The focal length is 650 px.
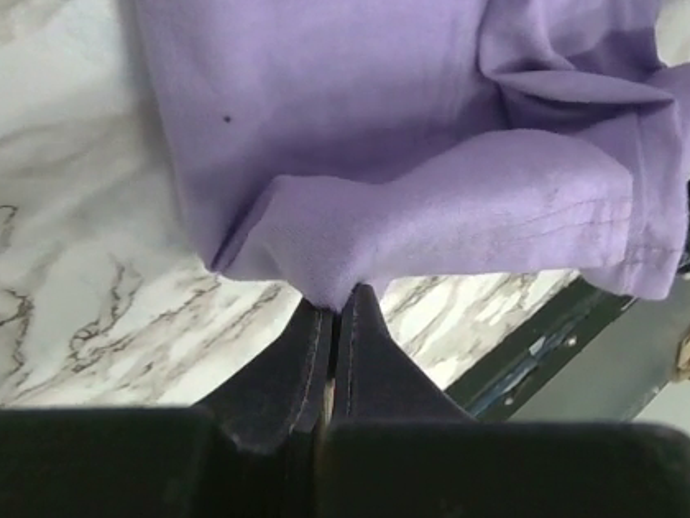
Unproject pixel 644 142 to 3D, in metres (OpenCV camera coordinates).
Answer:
(0.096, -0.037, 0.198)

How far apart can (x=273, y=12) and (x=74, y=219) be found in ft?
0.224

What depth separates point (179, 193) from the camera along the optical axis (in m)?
0.163

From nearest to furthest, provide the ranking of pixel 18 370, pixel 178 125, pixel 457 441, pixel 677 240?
pixel 457 441, pixel 178 125, pixel 18 370, pixel 677 240

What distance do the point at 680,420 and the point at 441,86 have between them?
2.611 m

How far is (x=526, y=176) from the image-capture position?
170mm

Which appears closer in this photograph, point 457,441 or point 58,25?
point 457,441

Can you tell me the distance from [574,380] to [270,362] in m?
0.527

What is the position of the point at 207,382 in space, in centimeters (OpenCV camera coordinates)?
(-4.7, 4.2, 22.7)

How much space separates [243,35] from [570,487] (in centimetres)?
13.4

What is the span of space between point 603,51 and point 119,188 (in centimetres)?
19.1

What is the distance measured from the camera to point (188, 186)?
161 millimetres

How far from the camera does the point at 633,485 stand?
3.2 centimetres

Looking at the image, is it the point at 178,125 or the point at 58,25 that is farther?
the point at 178,125

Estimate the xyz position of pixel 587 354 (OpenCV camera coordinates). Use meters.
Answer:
(0.209, 0.082, 0.552)

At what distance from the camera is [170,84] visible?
0.467 ft

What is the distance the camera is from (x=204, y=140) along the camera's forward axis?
6.12 inches

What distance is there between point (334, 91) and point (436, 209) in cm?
4.9

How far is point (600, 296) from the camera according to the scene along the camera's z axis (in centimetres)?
48.1

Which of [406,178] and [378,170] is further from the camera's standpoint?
[378,170]

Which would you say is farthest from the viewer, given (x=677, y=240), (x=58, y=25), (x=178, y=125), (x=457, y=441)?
(x=677, y=240)

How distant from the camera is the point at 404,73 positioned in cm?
19.1

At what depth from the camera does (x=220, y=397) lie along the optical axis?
0.280ft
